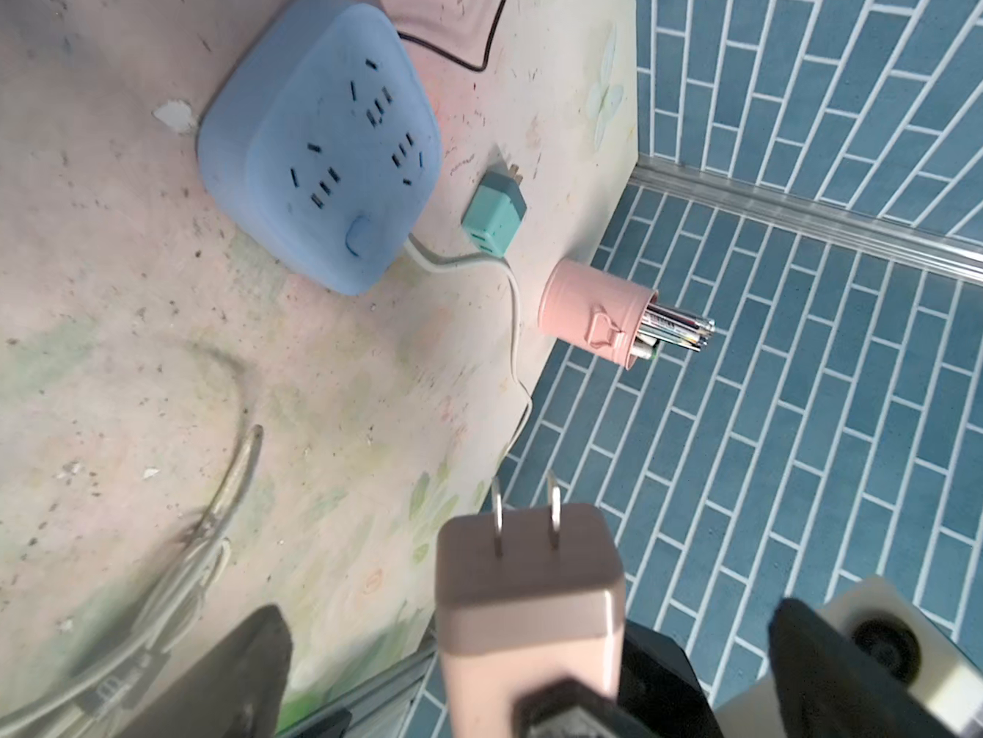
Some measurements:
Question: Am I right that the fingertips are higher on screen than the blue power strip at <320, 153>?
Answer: No.

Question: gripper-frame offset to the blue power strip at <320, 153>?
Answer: 0.082 m to the left, 0.058 m up and 0.140 m forward, gripper frame.

